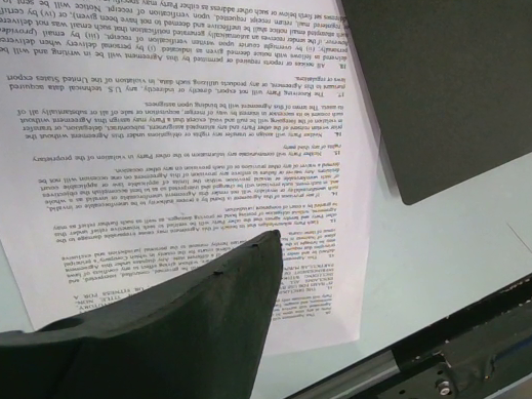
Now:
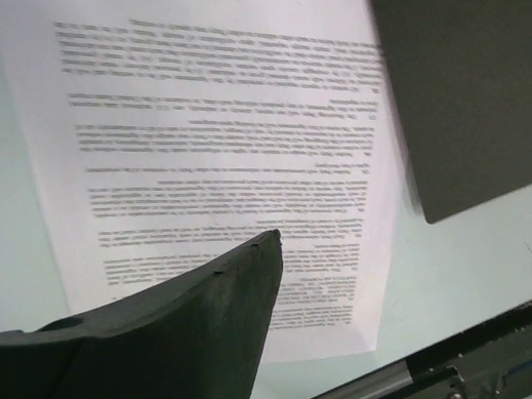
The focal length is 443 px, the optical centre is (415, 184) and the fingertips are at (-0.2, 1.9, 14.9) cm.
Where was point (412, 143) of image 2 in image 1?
[384, 120]
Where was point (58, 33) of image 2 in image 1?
out of view
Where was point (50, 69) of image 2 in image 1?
out of view
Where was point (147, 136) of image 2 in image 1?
[99, 120]
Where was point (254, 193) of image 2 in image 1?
[220, 179]
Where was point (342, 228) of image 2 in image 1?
[316, 213]
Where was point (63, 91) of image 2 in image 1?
[0, 73]
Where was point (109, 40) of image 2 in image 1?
[48, 15]
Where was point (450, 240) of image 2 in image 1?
[429, 222]
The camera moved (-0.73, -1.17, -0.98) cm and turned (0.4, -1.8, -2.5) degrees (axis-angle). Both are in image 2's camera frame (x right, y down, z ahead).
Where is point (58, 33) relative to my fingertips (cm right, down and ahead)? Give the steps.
In image 1: out of view, so can't triangulate
Depth: about 20.9 cm
Right of the camera: about -17.1 cm
Down from the camera: about -7.2 cm
Offset = (right, down, depth) - fingertips = (-17.1, -7.2, 20.9) - (-0.2, 1.9, 14.9) = (-16.9, -9.1, 6.0) cm
Would the fingertips close on that exact spot? no
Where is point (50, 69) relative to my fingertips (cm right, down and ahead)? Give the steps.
In image 1: out of view, so can't triangulate
Depth: about 21.5 cm
Right of the camera: about -18.0 cm
Down from the camera: about -5.7 cm
Offset = (right, down, depth) - fingertips = (-18.0, -5.7, 21.5) - (-0.2, 1.9, 14.9) = (-17.8, -7.6, 6.6) cm
Would the fingertips close on that exact spot? no
